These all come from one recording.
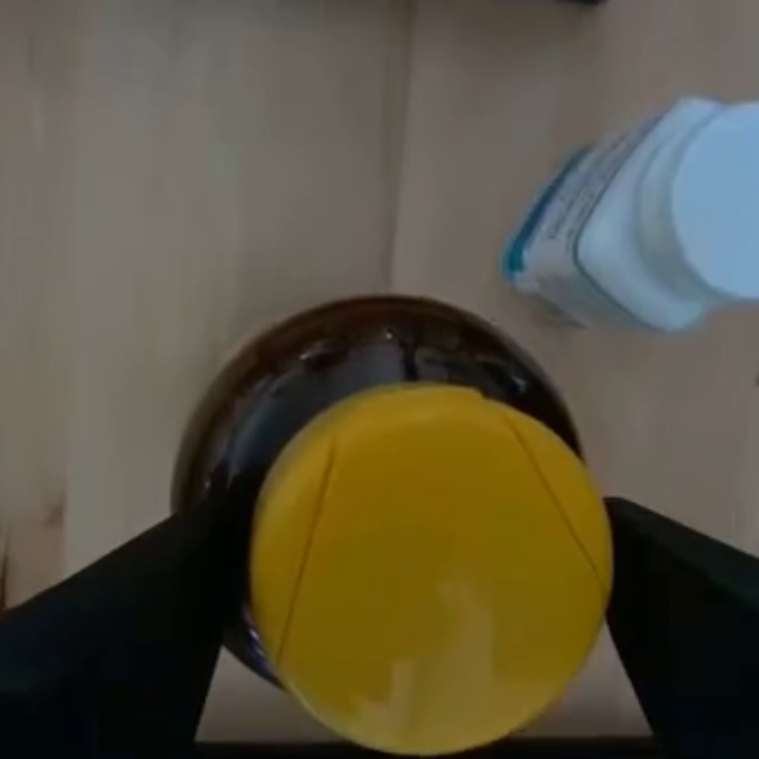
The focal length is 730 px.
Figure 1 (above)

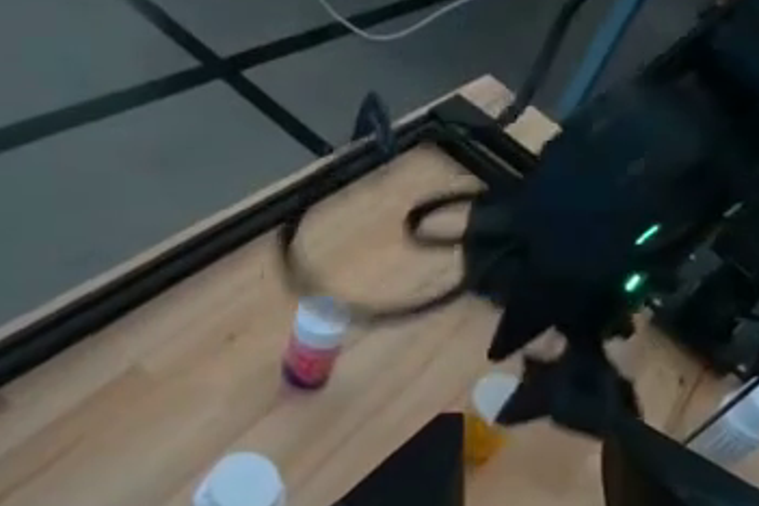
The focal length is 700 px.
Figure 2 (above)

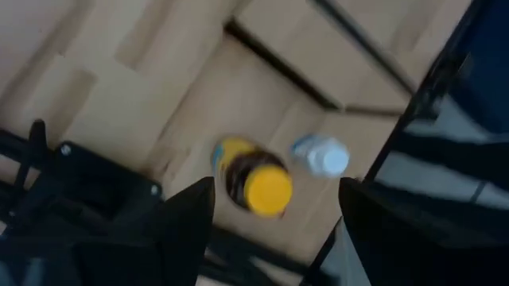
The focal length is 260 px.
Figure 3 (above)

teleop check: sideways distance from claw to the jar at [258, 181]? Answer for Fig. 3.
left 0.8 cm

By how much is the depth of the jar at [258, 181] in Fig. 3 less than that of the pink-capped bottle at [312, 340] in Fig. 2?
24.1 cm

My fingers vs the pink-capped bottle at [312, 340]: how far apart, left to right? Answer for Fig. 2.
left 12.6 cm

